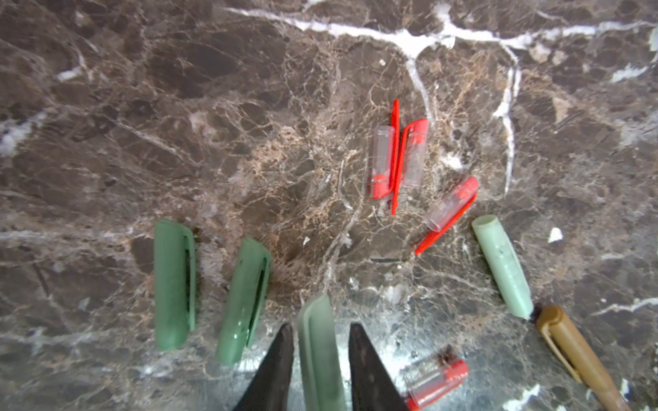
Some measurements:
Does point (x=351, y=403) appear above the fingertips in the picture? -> No.
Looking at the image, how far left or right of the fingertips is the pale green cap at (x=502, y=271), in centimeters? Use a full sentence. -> Seen from the wrist camera, the pale green cap at (x=502, y=271) is offset from the fingertips by 10.2cm to the right.
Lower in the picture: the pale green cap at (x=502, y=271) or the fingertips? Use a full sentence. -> In the picture, the fingertips appear lower than the pale green cap at (x=502, y=271).
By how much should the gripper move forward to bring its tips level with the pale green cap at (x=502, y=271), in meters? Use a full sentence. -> The gripper's remaining advance to be level with the pale green cap at (x=502, y=271) is 0.038m.
